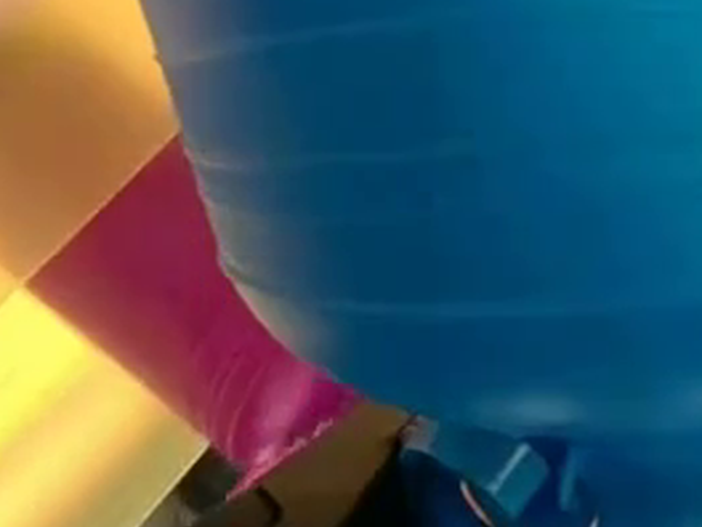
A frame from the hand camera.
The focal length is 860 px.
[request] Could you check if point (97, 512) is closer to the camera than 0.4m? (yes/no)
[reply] no
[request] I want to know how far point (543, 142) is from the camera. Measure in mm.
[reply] 58mm
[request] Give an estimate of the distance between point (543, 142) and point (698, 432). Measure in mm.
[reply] 26mm
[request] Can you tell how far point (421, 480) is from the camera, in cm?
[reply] 8.2cm
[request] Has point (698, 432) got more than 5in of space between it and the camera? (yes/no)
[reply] no
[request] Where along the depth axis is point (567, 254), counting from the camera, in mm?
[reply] 61mm
